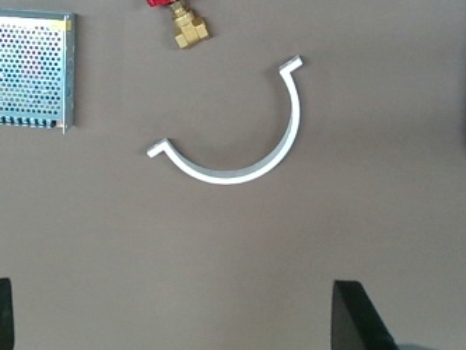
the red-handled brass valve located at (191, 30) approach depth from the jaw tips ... 42.1 centimetres
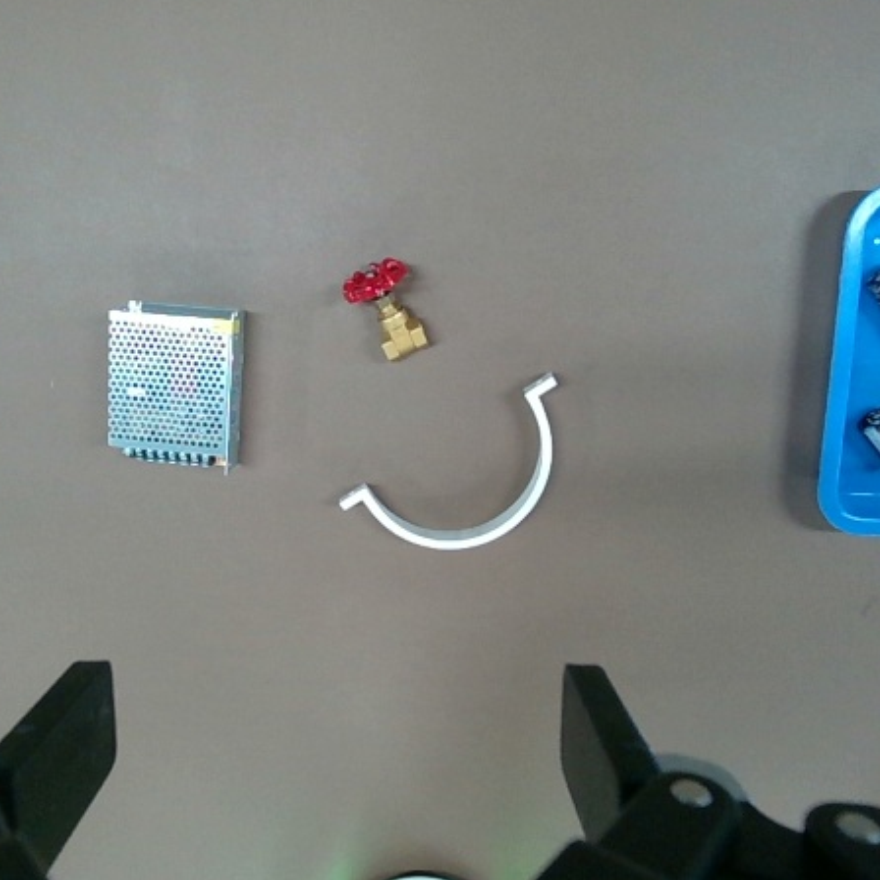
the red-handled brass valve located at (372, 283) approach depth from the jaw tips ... 41.5 centimetres
